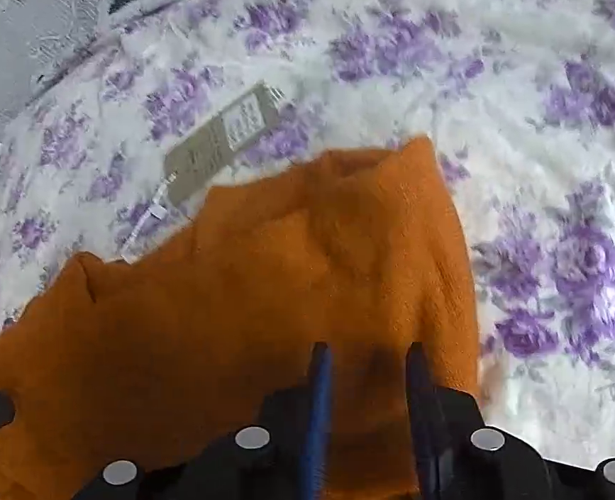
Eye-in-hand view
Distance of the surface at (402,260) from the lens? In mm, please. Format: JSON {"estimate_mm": 140}
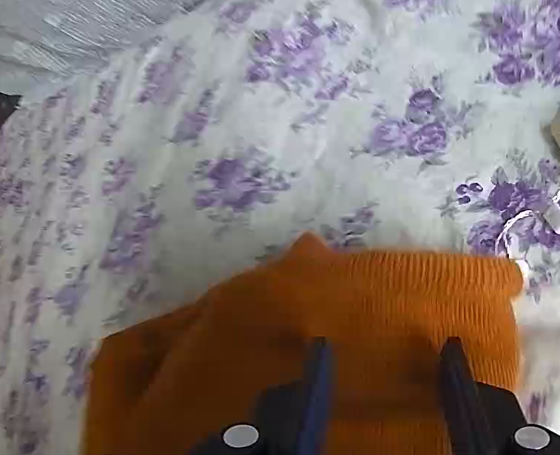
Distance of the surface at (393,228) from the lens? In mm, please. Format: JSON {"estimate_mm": 187}
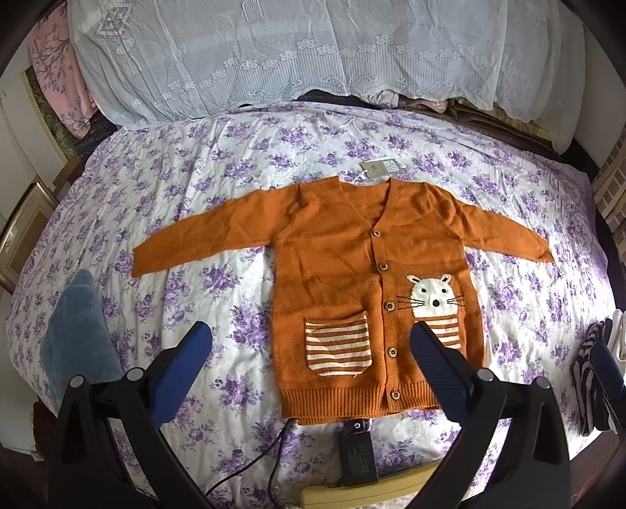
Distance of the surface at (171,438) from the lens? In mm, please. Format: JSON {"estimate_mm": 206}
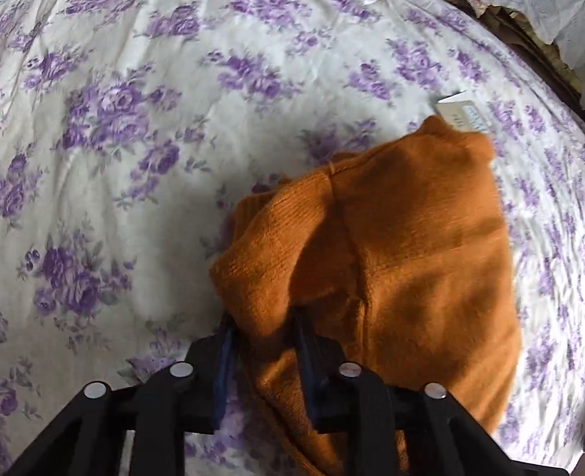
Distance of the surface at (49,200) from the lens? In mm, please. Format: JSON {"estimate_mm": 107}
